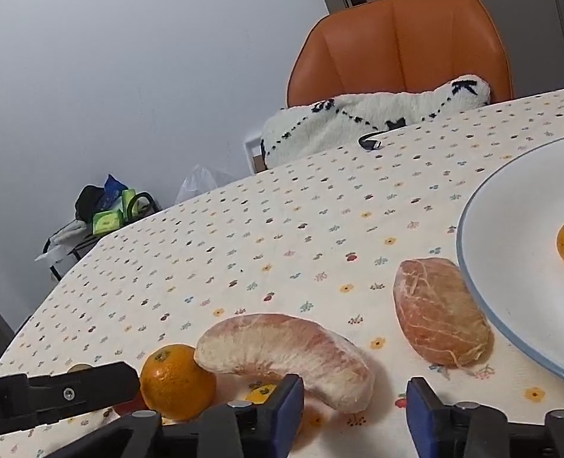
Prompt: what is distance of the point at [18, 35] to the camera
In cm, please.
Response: approximately 165.7cm

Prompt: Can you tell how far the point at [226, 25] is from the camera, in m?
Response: approximately 1.552m

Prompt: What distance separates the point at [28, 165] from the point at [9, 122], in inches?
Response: approximately 9.9in

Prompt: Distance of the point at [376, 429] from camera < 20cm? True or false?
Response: true

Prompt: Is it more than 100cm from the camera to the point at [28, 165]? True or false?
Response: true

